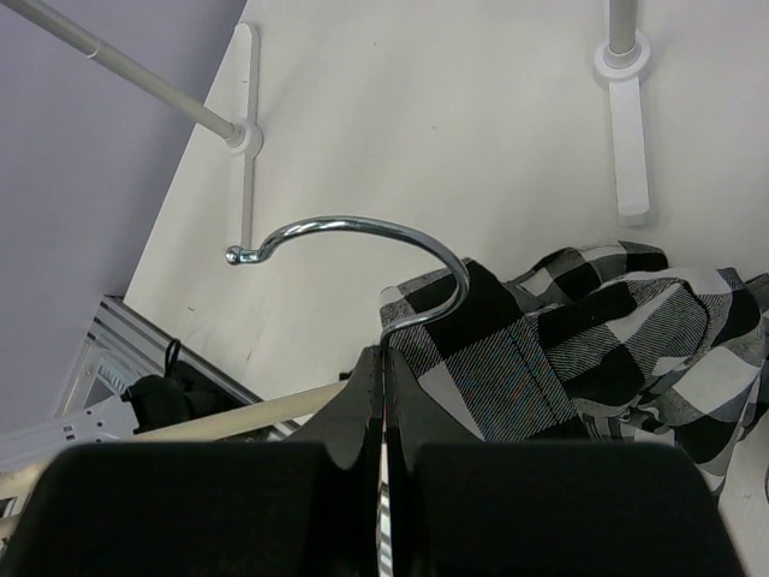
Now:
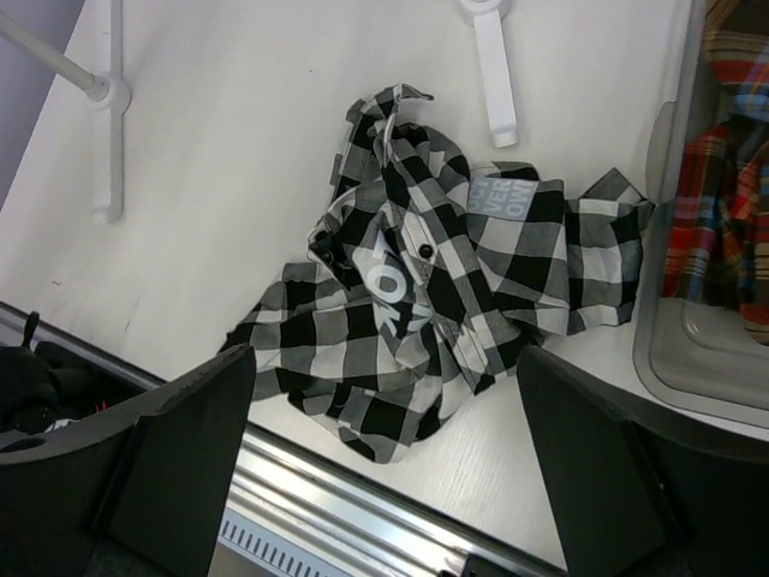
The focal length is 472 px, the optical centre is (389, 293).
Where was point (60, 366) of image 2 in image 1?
[192, 387]
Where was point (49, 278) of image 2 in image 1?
[185, 303]
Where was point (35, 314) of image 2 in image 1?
[177, 341]
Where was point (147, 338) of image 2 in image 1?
[266, 370]
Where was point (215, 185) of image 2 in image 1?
[335, 234]
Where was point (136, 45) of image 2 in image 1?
[269, 91]
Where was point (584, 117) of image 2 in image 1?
[727, 197]
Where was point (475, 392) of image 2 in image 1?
hidden
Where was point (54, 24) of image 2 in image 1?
[200, 70]
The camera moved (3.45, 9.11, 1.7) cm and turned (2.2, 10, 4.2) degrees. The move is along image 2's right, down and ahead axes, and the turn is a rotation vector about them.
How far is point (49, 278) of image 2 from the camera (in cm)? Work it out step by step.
Match in image 1: (185, 303)
Lens distortion: small
Without the rotation = (185, 303) rotated by (-2.2, -10, -4.2) degrees = (80, 343)
Shift in y = 343 - 278 = 65 px
Pixels from centre = 343 - 293 = 50 px
Depth = (focal length × move down - pixels from centre × move ahead) / shift = (472 × 9.11 - 50 × 1.7) / 65 = (4299.92 - 85) / 65 = 4214.92 / 65 = 64.8 cm
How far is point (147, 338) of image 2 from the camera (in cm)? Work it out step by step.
Match in image 1: (266, 370)
Lens distortion: small
Without the rotation = (266, 370) rotated by (-2.2, -10, -4.2) degrees = (179, 407)
Shift in y = 407 - 338 = 69 px
Pixels from centre = 407 - 293 = 114 px
Depth = (focal length × move down - pixels from centre × move ahead) / shift = (472 × 9.11 - 114 × 1.7) / 69 = (4299.92 - 193.8) / 69 = 4106.12 / 69 = 59.5 cm
